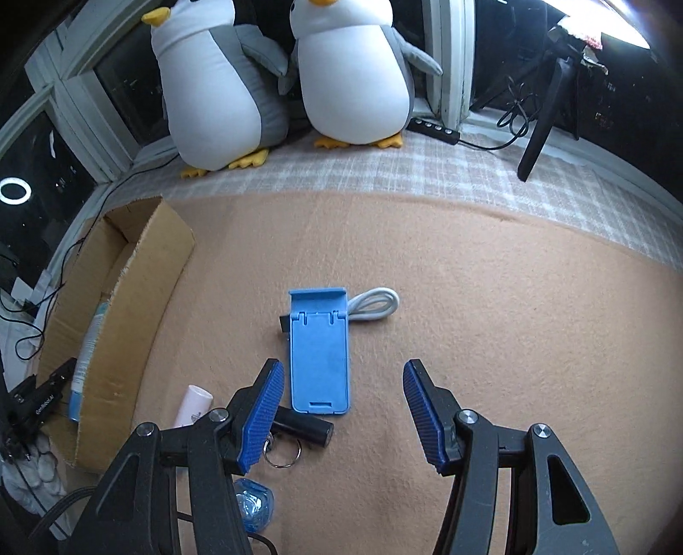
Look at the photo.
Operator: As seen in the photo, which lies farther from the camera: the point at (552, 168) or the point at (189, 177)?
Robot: The point at (189, 177) sits farther back.
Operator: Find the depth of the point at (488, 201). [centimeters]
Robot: The point at (488, 201) sits about 20.7cm away.
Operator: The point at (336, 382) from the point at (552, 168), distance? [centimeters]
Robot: Close to 35.0cm.
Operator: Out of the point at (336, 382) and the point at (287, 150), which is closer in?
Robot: Closer: the point at (336, 382)
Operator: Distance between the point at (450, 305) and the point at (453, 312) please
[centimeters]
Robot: 0.5cm or so.
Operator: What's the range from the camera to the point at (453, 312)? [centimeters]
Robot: About 16.8cm from the camera.
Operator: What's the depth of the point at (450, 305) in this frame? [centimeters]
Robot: 17.1cm from the camera.
